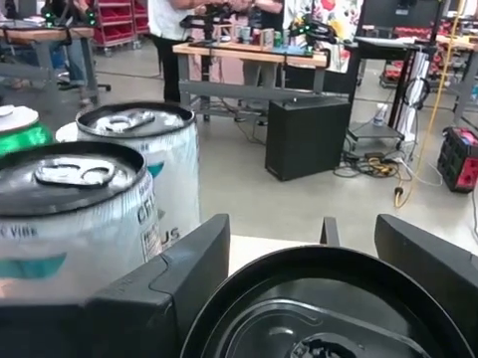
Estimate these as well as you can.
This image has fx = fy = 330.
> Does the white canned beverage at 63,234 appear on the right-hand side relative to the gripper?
Nope
